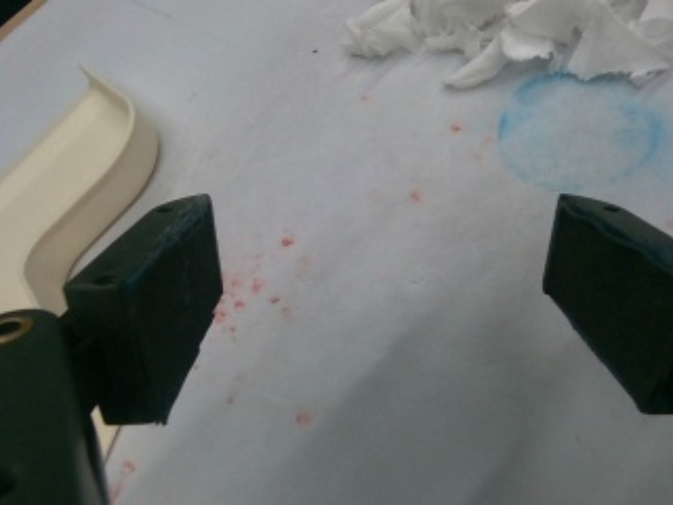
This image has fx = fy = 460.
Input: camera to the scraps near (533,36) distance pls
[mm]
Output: approximately 154 mm
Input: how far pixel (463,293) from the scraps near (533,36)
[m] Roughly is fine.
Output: approximately 0.10 m
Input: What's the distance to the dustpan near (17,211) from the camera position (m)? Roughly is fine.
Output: approximately 0.23 m
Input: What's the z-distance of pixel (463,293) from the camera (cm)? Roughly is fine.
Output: approximately 13 cm
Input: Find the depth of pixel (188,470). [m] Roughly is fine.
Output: approximately 0.13 m
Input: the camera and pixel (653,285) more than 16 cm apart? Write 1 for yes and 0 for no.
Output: 0
